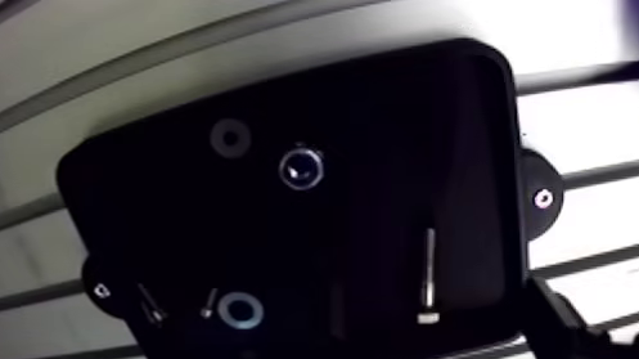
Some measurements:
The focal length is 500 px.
Grasp planning: width of the washer near [241, 309]?
=> 2.4 centimetres
How far away from the viewer does the round lug near [539, 197] sit?
=> 21.1 centimetres
For a two-finger grasp, how wide is the nut near [304, 167]?
=> 1.8 centimetres
